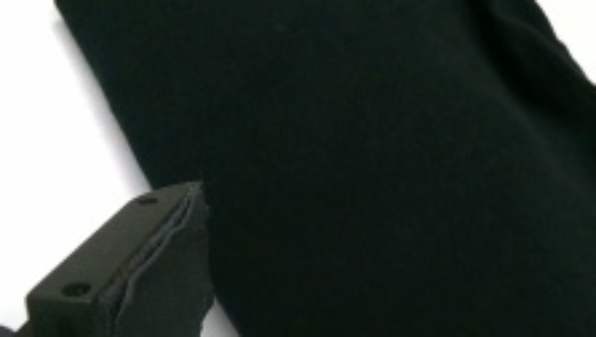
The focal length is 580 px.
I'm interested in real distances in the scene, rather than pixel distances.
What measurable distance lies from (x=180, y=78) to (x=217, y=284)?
75mm

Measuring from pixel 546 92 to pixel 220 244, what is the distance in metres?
0.151

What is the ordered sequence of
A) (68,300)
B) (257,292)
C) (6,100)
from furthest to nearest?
(6,100) > (257,292) > (68,300)

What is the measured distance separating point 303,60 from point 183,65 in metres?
0.042

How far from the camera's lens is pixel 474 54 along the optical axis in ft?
0.788

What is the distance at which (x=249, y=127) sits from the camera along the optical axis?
0.651 ft

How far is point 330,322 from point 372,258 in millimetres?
26

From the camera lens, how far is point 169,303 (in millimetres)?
87

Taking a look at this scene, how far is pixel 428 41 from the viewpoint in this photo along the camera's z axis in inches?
9.33

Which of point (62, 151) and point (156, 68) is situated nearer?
point (62, 151)

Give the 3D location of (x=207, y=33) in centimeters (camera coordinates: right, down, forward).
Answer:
(-3.1, -4.8, 21.7)

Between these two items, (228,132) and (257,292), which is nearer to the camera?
(257,292)

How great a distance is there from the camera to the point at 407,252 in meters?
0.181

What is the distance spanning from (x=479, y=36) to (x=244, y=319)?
0.161 m

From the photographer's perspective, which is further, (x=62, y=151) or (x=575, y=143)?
(x=575, y=143)

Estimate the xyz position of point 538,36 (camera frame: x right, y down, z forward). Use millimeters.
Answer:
(103, -57, 242)

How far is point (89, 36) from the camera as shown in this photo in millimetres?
209

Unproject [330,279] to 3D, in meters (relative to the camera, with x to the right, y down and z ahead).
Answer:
(0.010, 0.033, 0.172)

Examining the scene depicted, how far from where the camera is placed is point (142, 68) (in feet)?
0.674

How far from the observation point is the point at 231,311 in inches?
6.40

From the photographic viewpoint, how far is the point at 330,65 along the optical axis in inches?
8.62

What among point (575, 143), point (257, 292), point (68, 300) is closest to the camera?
point (68, 300)

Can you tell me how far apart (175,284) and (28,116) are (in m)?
0.121
